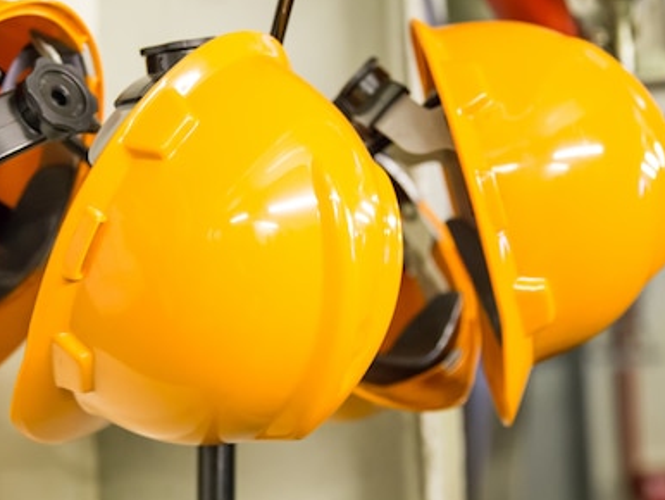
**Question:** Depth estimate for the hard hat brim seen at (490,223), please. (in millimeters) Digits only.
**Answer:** 987

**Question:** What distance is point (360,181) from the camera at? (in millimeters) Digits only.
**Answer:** 891

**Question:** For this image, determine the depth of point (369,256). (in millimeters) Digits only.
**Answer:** 879

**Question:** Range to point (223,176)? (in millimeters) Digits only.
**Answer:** 874

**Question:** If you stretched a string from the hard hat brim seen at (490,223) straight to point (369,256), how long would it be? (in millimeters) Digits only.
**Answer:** 141

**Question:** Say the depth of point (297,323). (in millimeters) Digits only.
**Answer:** 871

